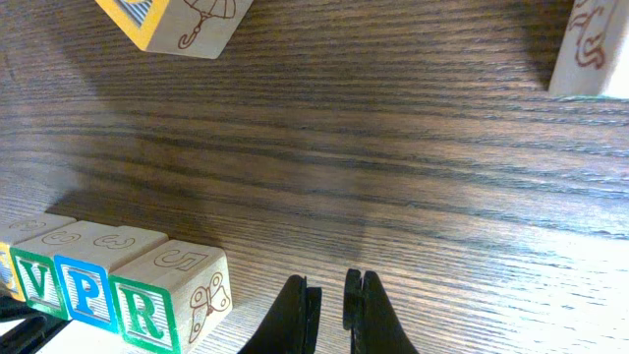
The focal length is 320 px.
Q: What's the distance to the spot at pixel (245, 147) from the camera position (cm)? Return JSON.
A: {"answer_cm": 11.5}
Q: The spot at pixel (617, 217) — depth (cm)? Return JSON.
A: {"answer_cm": 8.0}
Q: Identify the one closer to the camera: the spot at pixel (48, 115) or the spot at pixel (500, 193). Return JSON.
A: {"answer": "spot at pixel (500, 193)"}
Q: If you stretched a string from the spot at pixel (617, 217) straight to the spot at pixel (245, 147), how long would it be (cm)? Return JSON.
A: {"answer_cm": 10.9}
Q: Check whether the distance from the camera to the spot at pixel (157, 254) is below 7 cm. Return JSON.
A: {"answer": false}
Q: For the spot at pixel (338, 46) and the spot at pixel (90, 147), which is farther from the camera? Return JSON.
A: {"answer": "spot at pixel (90, 147)"}
